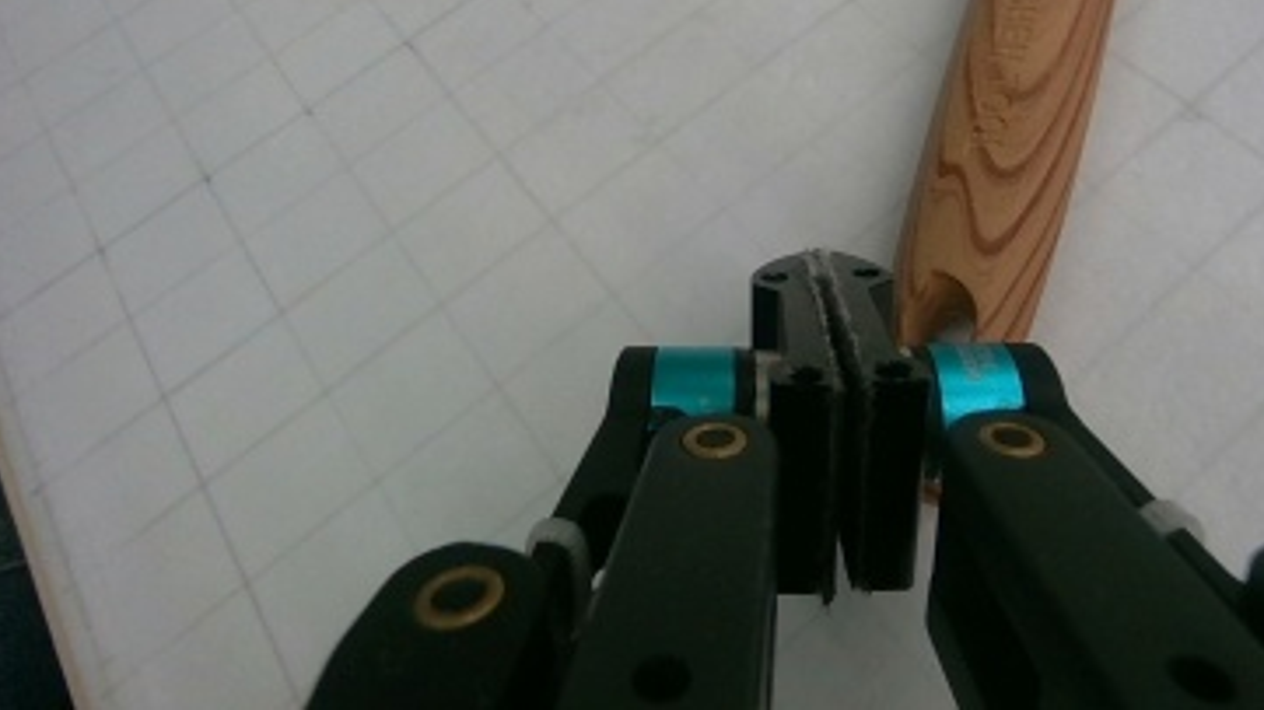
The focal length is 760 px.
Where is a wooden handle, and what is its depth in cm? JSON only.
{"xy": [989, 194], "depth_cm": 11.5}
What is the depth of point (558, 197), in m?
0.139
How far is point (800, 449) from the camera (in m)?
0.075
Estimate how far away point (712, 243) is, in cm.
13.1
